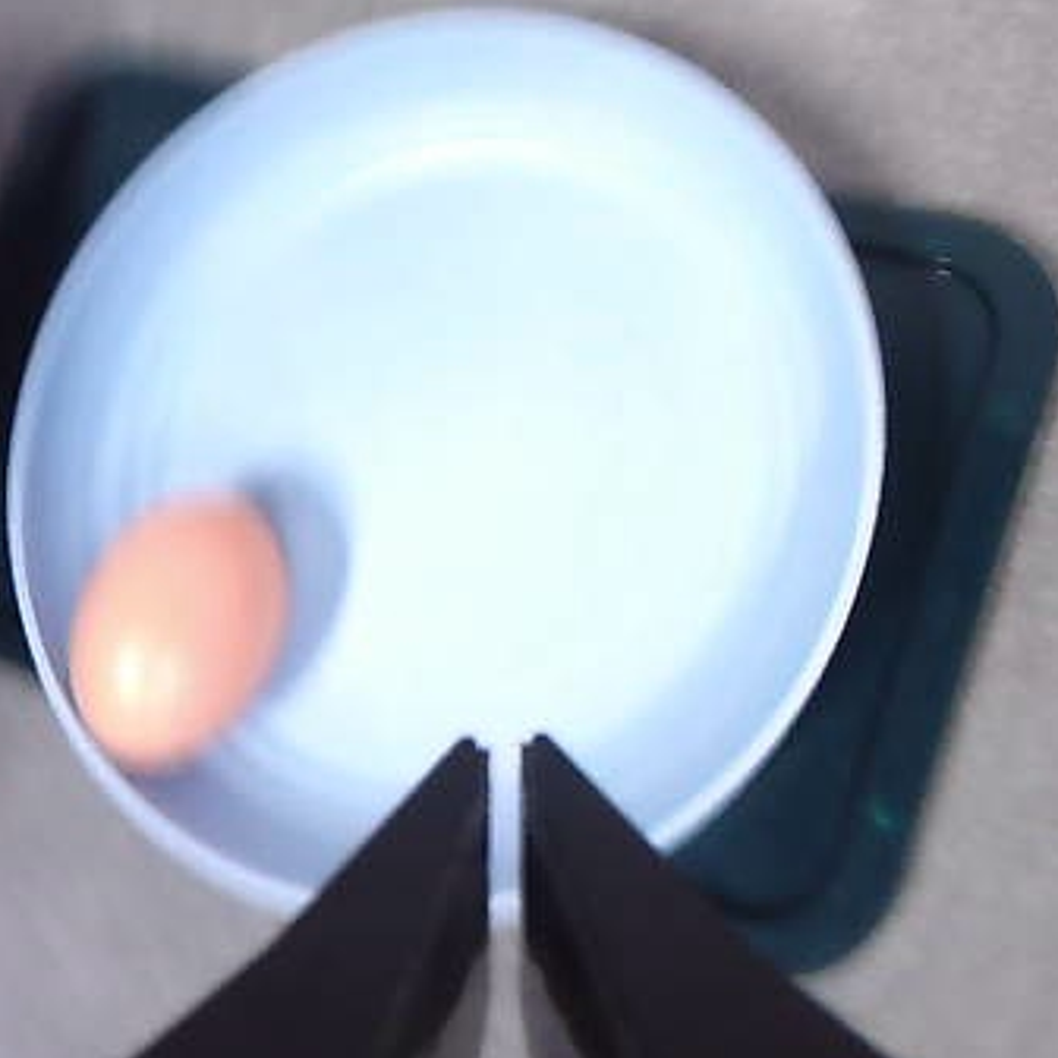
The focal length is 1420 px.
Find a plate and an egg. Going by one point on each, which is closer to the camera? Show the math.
Plate: at (477, 291), depth ≈ 33.1 cm
Egg: at (181, 615), depth ≈ 29.7 cm
Compare the depths: 29.7 < 33.1
Closer: egg
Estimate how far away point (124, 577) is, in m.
0.30
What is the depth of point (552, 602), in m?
0.31
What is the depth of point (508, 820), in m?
0.26
